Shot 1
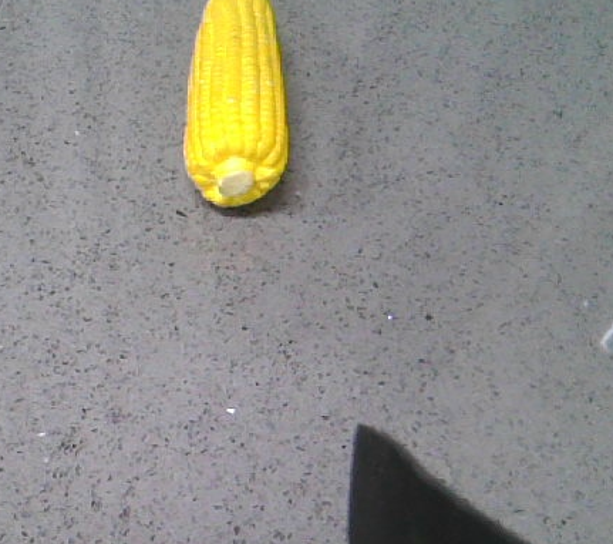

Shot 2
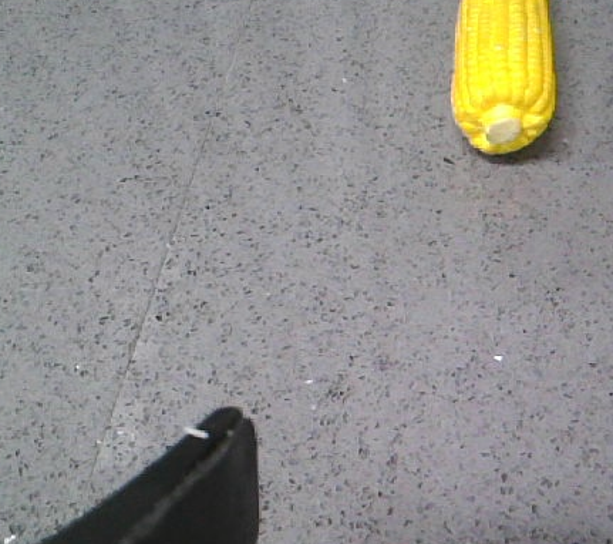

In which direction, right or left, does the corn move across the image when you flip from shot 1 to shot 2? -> right
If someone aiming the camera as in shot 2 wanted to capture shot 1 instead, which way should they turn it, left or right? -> right
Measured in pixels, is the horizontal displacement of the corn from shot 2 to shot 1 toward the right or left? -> left
